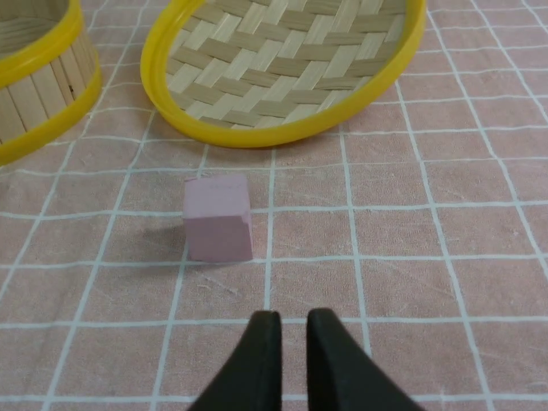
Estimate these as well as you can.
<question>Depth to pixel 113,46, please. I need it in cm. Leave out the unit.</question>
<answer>50.8</answer>
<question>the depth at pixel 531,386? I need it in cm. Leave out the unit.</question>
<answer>22.7</answer>
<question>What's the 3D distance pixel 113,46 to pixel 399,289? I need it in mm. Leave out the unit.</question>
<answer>381</answer>
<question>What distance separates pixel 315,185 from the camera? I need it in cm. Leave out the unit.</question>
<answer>33.3</answer>
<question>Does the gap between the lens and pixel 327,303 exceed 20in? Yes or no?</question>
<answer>no</answer>
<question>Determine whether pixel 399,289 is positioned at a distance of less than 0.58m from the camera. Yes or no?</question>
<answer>yes</answer>
